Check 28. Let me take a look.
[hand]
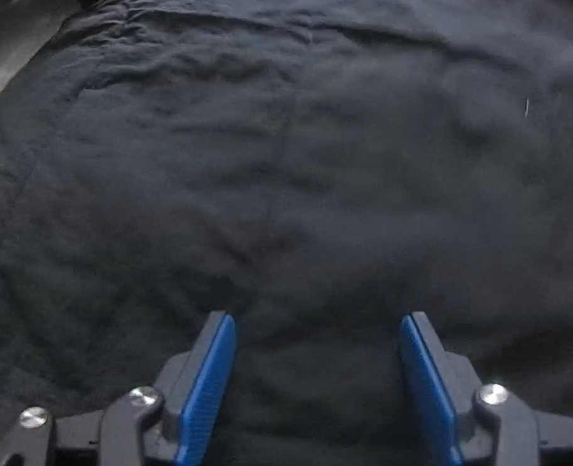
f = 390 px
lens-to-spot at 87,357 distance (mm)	109
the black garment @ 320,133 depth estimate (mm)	158
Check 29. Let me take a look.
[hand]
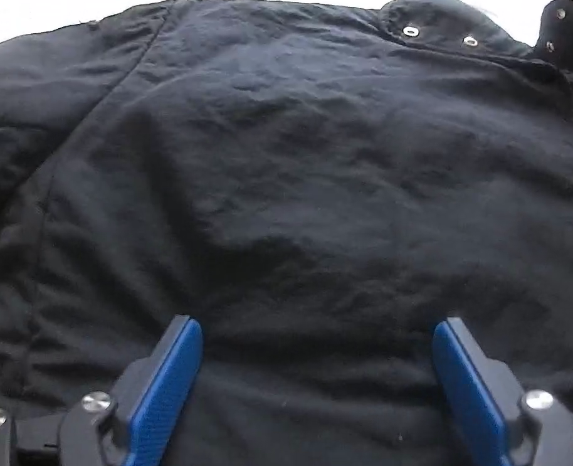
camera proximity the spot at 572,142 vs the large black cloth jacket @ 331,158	large black cloth jacket @ 331,158
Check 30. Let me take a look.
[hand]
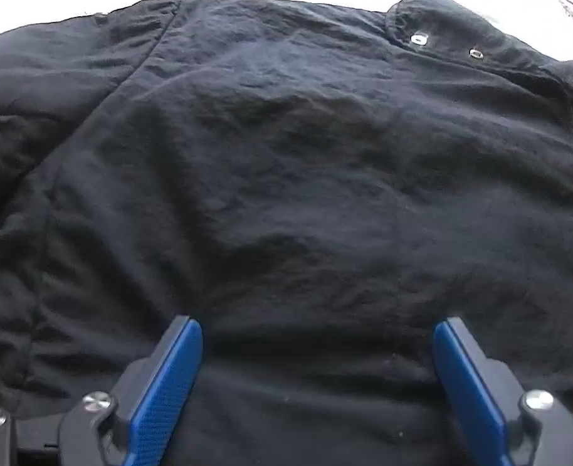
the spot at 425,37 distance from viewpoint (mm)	262
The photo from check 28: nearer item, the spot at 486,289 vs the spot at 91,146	spot at 486,289
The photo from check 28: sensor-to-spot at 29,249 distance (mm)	124
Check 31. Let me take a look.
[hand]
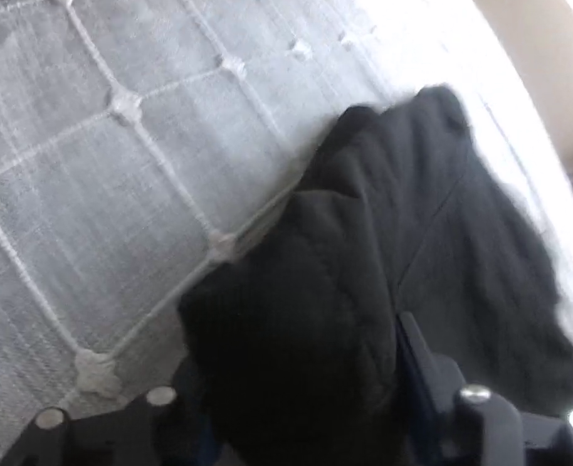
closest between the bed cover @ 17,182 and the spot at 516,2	bed cover @ 17,182
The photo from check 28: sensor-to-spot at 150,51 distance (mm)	184
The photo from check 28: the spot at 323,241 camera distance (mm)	133
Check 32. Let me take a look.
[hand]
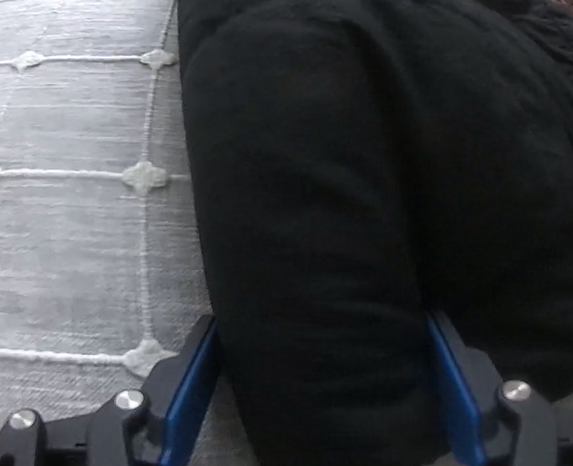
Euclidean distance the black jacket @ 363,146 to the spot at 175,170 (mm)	78
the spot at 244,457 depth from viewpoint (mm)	103
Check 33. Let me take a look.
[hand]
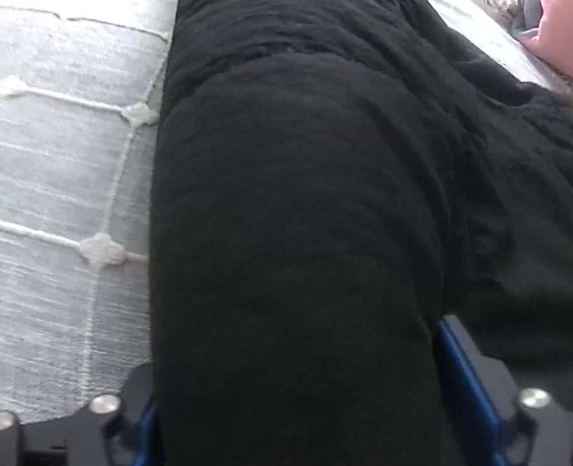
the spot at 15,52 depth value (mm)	145
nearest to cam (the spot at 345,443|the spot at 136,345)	spot at 345,443
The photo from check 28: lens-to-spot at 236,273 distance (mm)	126
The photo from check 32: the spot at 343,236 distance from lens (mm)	91
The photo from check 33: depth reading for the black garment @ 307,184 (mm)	91
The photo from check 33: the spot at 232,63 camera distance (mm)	113
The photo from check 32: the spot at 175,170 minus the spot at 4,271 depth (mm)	38
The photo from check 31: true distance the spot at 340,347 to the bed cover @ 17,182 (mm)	111
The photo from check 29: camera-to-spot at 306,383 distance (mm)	104
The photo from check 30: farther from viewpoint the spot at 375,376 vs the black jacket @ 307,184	black jacket @ 307,184
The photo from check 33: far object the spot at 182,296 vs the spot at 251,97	spot at 251,97
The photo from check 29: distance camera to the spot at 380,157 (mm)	164
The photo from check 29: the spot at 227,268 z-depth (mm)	121
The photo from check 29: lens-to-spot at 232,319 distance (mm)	112
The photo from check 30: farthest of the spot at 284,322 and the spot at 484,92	spot at 484,92
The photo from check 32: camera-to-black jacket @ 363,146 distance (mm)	96
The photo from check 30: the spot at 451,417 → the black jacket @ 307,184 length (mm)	100
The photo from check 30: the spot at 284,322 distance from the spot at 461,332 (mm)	53
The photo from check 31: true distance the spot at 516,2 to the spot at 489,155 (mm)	2135
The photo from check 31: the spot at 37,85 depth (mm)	112
